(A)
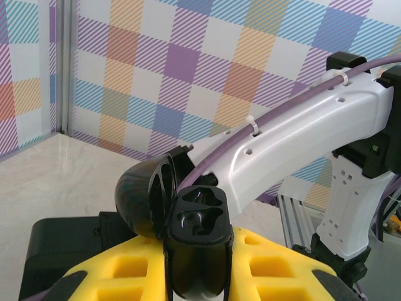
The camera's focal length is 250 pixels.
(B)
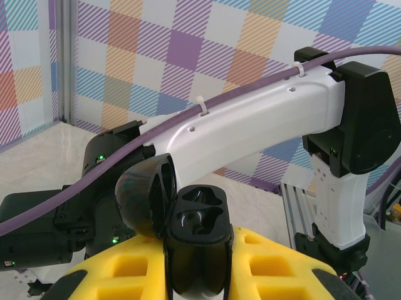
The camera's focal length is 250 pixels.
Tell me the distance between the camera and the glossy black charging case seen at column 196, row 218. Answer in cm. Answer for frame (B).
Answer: 8.3
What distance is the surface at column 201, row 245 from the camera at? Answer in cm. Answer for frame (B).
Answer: 6.7
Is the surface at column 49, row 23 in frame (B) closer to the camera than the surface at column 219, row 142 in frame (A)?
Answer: No
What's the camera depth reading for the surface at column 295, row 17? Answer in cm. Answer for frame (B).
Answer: 58.2
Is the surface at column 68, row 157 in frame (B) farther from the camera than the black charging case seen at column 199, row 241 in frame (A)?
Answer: Yes
